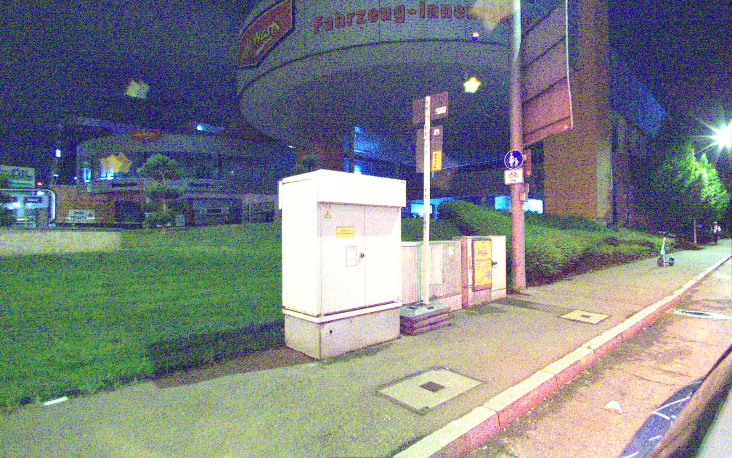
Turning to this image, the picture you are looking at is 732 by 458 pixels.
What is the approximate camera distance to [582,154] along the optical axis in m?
24.5

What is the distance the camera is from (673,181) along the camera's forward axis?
28200 millimetres

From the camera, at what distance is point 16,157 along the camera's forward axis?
4722cm

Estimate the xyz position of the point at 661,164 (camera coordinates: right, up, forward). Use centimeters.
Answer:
(2279, 440, 2870)

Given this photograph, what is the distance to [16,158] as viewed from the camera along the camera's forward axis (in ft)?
155

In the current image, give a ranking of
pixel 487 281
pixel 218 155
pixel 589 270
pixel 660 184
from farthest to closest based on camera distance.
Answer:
pixel 218 155, pixel 660 184, pixel 589 270, pixel 487 281

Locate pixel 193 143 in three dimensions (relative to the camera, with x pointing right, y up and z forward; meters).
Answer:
(-21.27, 9.91, 48.15)

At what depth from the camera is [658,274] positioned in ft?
35.4

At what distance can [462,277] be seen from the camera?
650 centimetres

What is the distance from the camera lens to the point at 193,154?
158ft

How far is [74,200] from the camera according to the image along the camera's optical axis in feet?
175

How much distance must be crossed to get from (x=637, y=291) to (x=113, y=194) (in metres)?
64.9

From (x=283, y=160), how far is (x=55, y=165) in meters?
31.5

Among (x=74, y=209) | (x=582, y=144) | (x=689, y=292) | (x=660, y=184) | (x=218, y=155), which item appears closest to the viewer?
(x=689, y=292)

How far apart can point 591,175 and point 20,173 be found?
212 ft

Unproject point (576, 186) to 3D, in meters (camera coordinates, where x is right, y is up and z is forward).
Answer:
(14.06, 2.38, 24.74)

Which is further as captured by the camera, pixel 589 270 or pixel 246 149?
pixel 246 149

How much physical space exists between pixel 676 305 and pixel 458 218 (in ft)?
28.7

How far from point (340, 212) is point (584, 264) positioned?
11.1 meters

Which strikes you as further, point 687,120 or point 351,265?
point 687,120

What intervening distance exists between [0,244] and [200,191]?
55169mm

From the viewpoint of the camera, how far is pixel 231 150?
4984 centimetres

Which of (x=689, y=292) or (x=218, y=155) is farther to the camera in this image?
(x=218, y=155)
